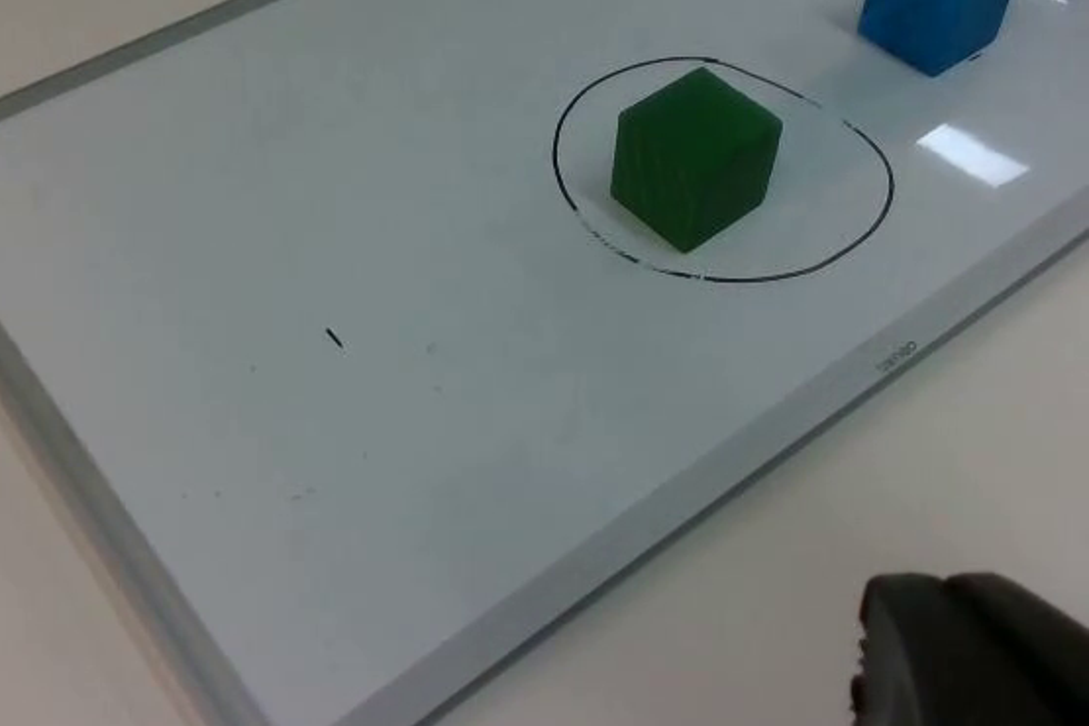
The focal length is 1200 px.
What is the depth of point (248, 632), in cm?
41.7
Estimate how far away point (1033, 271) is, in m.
0.518
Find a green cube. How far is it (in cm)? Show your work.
Location: (695, 157)
Edge pixels: (641, 218), (743, 93)
Apparent size = sqrt((743 - 641)**2 + (218 - 93)**2) = 161 px
Actual size ~ 6.8 cm
Distance = focal length * actual size / apparent size = 1200 * 6.8 / 161 = 50.7 cm
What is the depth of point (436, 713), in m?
0.395
